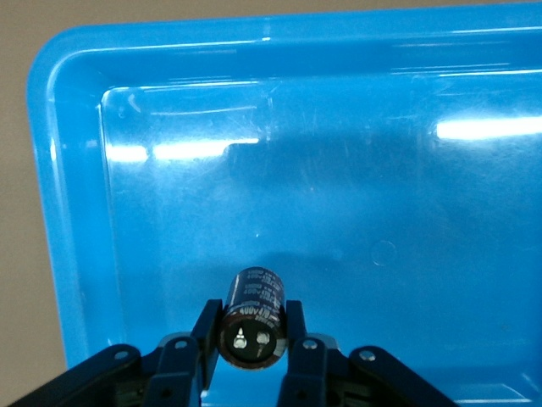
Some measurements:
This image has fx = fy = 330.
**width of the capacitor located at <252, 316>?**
27 mm

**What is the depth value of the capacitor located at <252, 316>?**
135 mm

